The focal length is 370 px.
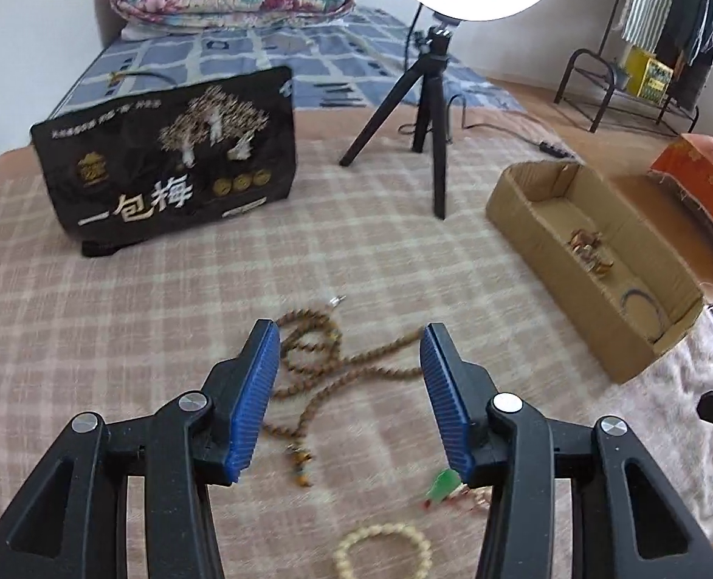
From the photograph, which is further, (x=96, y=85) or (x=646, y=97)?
(x=646, y=97)

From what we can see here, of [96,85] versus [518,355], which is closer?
[518,355]

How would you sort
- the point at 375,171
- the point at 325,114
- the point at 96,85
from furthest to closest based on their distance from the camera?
1. the point at 96,85
2. the point at 325,114
3. the point at 375,171

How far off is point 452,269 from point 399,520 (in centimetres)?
23.4

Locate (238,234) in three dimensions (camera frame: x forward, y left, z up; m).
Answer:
(0.343, 0.113, 0.051)

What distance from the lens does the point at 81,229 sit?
26.4 centimetres

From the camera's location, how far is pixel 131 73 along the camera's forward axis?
60.4 cm

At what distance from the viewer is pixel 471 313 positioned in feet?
1.07

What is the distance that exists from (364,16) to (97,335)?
1363 mm

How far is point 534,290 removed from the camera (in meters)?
0.35

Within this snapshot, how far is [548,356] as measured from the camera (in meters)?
0.30

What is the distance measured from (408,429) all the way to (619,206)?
0.38 meters

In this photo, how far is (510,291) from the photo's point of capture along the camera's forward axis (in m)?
0.35

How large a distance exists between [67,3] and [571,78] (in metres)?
2.46

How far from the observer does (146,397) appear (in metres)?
0.23

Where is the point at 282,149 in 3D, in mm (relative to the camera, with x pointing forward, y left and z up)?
(329, 69, 130)

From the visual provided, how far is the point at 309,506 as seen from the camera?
0.21 metres

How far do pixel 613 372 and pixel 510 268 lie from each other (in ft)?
0.51

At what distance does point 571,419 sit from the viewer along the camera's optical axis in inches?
10.55

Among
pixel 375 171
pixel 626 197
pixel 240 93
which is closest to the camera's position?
pixel 240 93

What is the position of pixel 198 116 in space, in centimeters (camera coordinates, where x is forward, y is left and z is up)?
(26.4, 13.1, 13.9)

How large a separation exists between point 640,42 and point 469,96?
5.615ft
